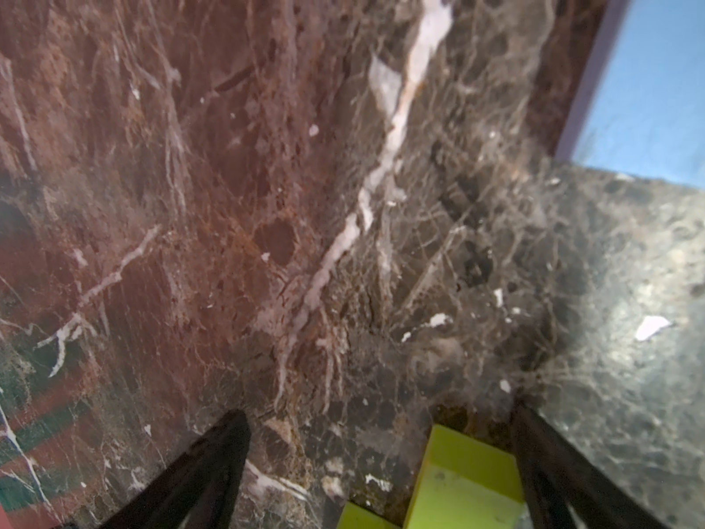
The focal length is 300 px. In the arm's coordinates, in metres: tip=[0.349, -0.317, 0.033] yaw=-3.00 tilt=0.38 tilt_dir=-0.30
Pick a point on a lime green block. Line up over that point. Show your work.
Lime green block: pixel (467, 493)
Spot straight below the gripper: (393, 391)
Error right in the picture ≈ 0.029 m
Error up in the picture ≈ -0.017 m
Picture right, in the arm's axes = (cos(yaw), sin(yaw)) = (cos(-3.00), sin(-3.00)) = (-0.990, -0.141)
Picture up, in the arm's axes = (-sin(yaw), cos(yaw)) = (0.141, -0.990)
Move = error right × picture right + error up × picture up = 0.029 × (-0.990, -0.141) + (-0.017) × (0.141, -0.990) = (-0.031, 0.013) m
Goal = tip + move = (0.349, -0.317) + (-0.031, 0.013) = (0.318, -0.304) m
Length of the move = √((-0.031)² + 0.013²) = 0.034 m
Lined up before the move (within 0.02 m)? 0.034 ≥ 0.02, so no
